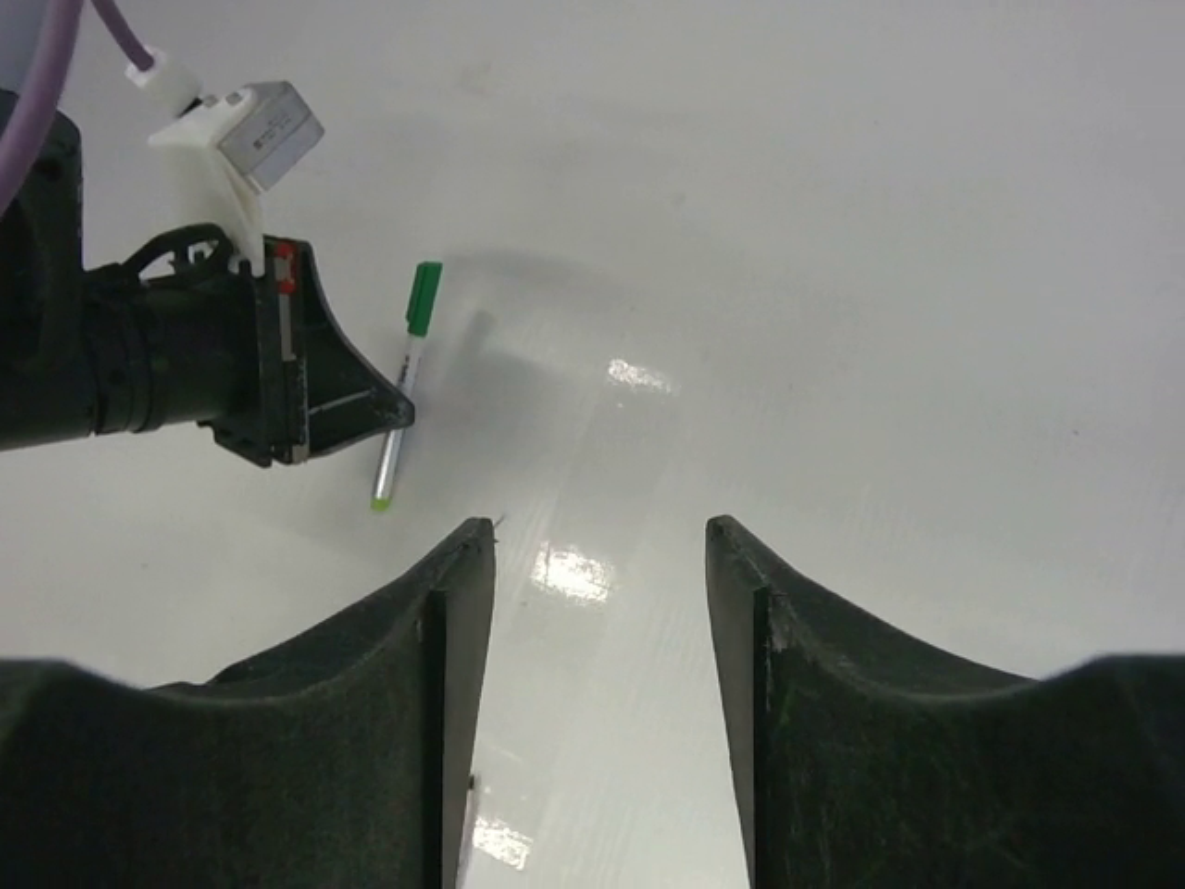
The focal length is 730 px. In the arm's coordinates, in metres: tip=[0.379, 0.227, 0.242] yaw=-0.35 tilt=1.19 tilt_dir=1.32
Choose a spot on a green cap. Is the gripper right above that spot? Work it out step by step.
Green cap: at (426, 286)
Going straight down, the gripper lands at: (717, 607)
Offset right in the picture ≈ -0.143 m
Offset up in the picture ≈ 0.170 m
Picture right, in the arm's axes = (cos(yaw), sin(yaw)) = (cos(-0.35), sin(-0.35)) = (0.939, -0.343)
Picture up, in the arm's axes = (-sin(yaw), cos(yaw)) = (0.343, 0.939)
Move = offset right × picture right + offset up × picture up = -0.143 × (0.939, -0.343) + 0.170 × (0.343, 0.939) = (-0.076, 0.209) m
Target = tip + move = (0.379, 0.227) + (-0.076, 0.209) = (0.303, 0.436) m
Length of the move = √((-0.076)² + 0.209²) = 0.222 m
Lined up (within 0.02 m)? 0.222 ≥ 0.02, so no
